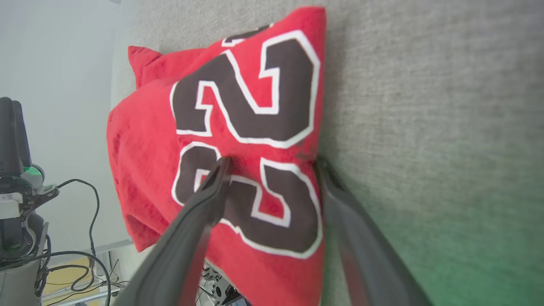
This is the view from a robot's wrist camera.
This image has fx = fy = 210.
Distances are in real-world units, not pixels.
the spot at pixel 187,226 → the spot at pixel 339,19 length ... 9.6 centimetres
depth of the spot at pixel 339,19 ... 8.1 centimetres
camera range to the spot at pixel 476,199 ... 5.8 centimetres
